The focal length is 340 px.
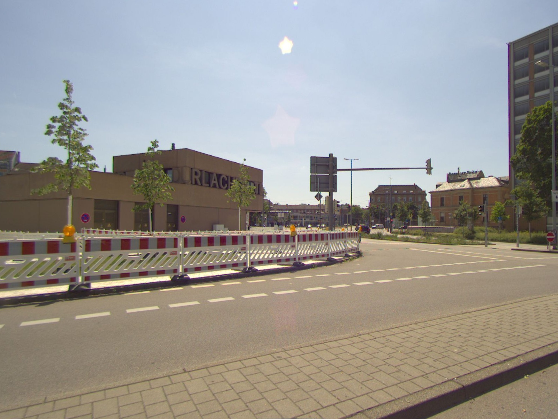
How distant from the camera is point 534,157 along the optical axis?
39853 millimetres

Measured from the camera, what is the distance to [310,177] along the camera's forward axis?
78.1 feet

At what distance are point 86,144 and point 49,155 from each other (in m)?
1.18

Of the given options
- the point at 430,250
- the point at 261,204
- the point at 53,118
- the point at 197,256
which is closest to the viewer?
the point at 53,118

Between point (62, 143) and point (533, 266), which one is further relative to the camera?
point (62, 143)

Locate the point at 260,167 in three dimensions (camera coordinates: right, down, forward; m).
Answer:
(-2.15, -4.74, 40.73)

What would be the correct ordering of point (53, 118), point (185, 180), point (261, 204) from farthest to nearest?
point (261, 204) > point (185, 180) > point (53, 118)

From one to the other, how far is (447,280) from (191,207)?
25.1m

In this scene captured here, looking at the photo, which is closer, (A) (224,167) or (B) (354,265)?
(B) (354,265)

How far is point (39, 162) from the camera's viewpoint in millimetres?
11338

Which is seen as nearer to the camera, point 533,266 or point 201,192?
point 533,266

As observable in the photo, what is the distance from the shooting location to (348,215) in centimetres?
5673

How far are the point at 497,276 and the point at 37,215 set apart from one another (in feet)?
83.6

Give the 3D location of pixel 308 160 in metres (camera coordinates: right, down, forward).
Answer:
(2.08, -3.29, 23.75)

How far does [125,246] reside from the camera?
8082mm

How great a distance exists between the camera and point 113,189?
2351 centimetres

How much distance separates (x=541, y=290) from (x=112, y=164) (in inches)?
1353

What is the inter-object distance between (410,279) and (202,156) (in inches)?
1033

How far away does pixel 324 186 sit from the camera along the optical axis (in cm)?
2369

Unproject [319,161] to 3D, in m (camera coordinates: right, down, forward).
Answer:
(2.85, -3.20, 23.85)

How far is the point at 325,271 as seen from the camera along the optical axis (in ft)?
32.7

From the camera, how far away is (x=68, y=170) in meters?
11.6

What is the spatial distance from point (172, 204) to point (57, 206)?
8294 mm
